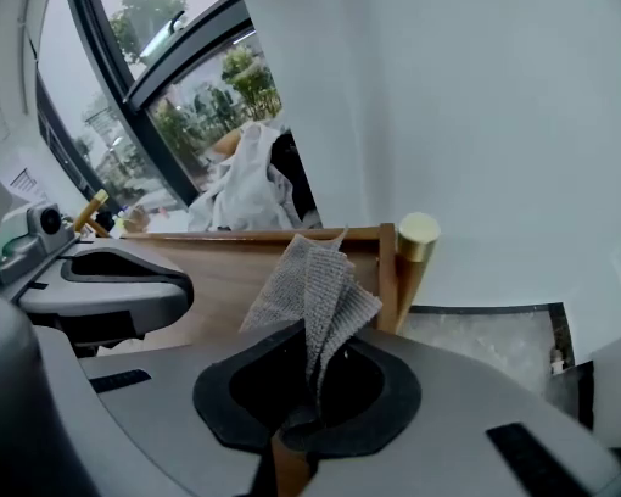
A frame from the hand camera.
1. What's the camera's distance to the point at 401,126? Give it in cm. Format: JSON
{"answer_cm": 20.3}
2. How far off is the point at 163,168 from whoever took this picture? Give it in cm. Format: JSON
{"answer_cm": 75.0}
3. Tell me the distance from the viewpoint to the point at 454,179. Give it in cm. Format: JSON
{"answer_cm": 23.7}
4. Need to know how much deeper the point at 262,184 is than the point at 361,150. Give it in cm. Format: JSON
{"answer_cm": 10.3}
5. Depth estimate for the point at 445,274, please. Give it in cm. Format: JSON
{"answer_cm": 43.0}
